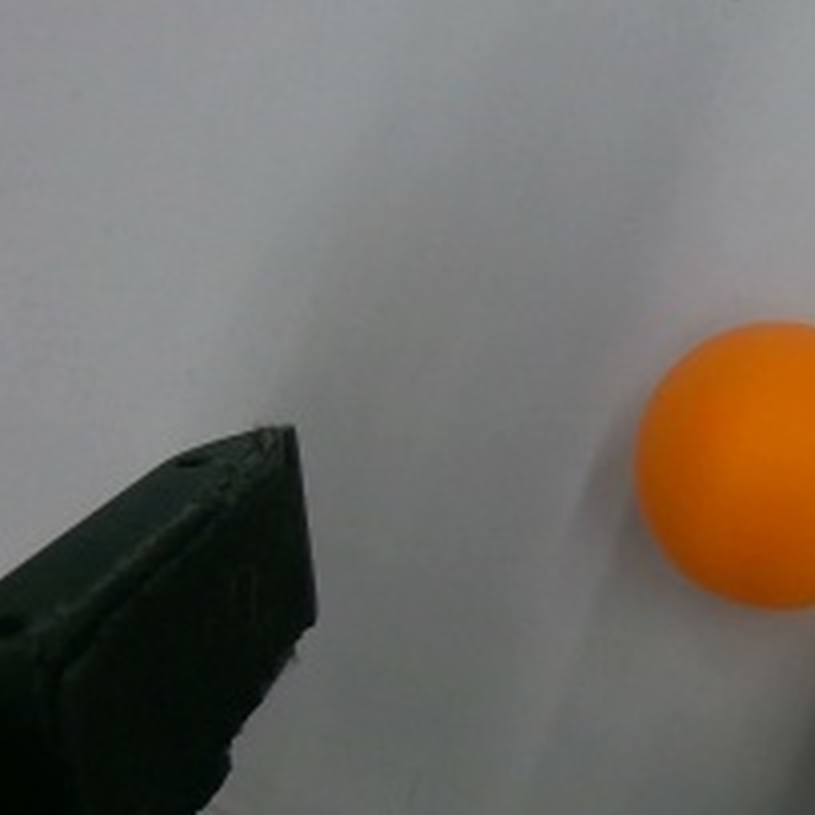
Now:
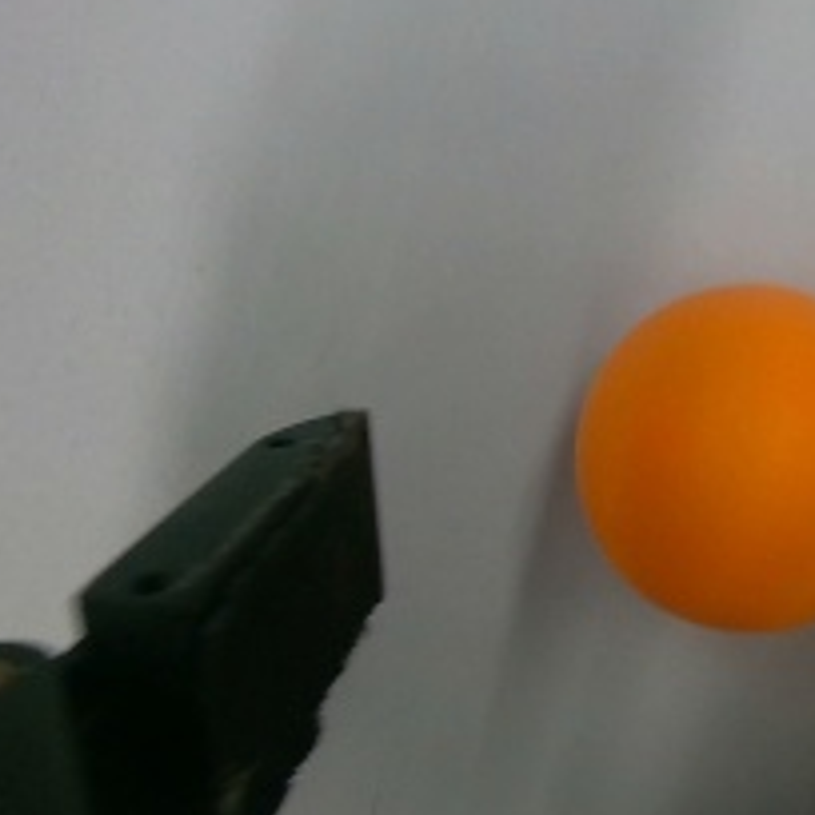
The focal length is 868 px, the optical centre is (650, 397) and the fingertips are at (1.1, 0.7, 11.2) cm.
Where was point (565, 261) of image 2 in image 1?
[622, 305]
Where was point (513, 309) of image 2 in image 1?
[575, 341]
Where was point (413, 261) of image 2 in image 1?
[490, 297]
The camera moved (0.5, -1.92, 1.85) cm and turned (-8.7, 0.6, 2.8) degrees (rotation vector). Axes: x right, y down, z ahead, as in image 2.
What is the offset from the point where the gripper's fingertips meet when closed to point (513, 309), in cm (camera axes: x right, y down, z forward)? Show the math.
In image 1: (575, 341)
Lens distortion: small
With the camera's turn undone = (575, 341) rotated by (8.7, -0.6, -2.8) degrees = (558, 210)
Shift in y = 210 - 309 = -99 px
Pixels from centre = 210 - 397 = -187 px
Depth = (focal length · move down - pixels from centre · move ahead) / shift = (868 · (-1.92) - (-187) · 1.85) / (-99) = (-1666.56 - (-345.95)) / (-99) = -1320.61 / (-99) = 13.3 cm
Right of the camera = (x - centre x) · depth / focal length = (513 - 650) · 13.3 / 868 = -2.1 cm
Down from the camera = (y - centre y) · depth / focal length = (309 - 397) · 13.3 / 868 = -1.3 cm
Offset = (right, down, depth) - fingertips = (-2.1, -1.3, 13.3) - (1.1, 0.7, 11.2) = (-3.2, -2.0, 2.1) cm
Between the fingers? no
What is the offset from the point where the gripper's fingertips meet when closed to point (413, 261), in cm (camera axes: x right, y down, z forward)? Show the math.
In image 1: (490, 297)
Lens distortion: small
With the camera's turn undone = (490, 297) rotated by (8.7, -0.6, -2.8) degrees = (468, 168)
Shift in y = 168 - 261 = -93 px
Pixels from centre = 168 - 397 = -229 px
Depth = (focal length · move down - pixels from centre · move ahead) / shift = (868 · (-1.92) - (-229) · 1.85) / (-93) = (-1666.56 - (-423.65)) / (-93) = -1242.91 / (-93) = 13.4 cm
Right of the camera = (x - centre x) · depth / focal length = (413 - 650) · 13.4 / 868 = -3.7 cm
Down from the camera = (y - centre y) · depth / focal length = (261 - 397) · 13.4 / 868 = -2.1 cm
Offset = (right, down, depth) - fingertips = (-3.7, -2.1, 13.4) - (1.1, 0.7, 11.2) = (-4.8, -2.8, 2.2) cm
Between the fingers? no
